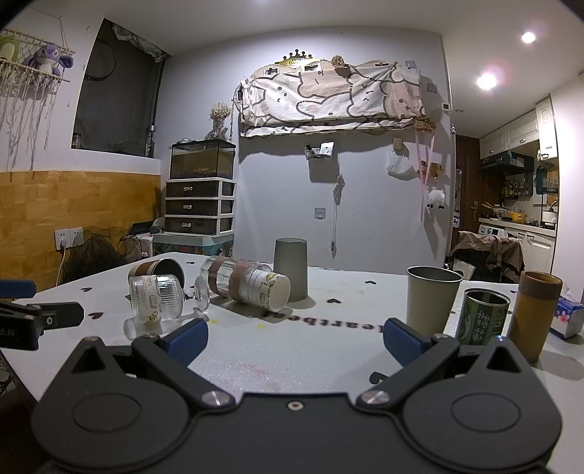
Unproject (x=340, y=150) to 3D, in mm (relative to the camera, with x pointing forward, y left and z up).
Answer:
(1286, -210, 514)

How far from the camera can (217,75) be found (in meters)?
1.359

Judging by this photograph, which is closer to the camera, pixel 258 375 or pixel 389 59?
pixel 258 375

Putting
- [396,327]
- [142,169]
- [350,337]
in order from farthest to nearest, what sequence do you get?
1. [142,169]
2. [350,337]
3. [396,327]

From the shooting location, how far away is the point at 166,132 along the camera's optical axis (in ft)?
4.908

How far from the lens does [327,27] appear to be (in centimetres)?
115.9

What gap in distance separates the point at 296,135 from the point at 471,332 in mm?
1268

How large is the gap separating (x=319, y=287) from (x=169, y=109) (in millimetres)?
1608

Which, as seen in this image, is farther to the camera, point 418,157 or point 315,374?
point 418,157

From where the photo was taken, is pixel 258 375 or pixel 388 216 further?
pixel 388 216

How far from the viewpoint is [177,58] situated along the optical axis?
140.1cm

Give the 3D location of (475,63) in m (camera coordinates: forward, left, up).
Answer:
(1.181, -1.177, 1.265)

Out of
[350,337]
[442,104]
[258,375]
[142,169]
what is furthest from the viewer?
[142,169]

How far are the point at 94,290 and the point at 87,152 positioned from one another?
3.136ft

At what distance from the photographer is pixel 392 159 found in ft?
4.030

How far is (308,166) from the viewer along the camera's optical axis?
1340mm

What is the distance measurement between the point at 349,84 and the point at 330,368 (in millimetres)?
1353

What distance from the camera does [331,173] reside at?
1.320m

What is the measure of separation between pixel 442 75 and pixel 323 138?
0.767 m

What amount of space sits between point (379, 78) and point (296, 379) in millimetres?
1412

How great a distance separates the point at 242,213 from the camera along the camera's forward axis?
1.471 m

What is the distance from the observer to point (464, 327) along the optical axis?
318 millimetres

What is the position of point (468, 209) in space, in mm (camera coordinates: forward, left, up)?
(2944, -2165, 559)
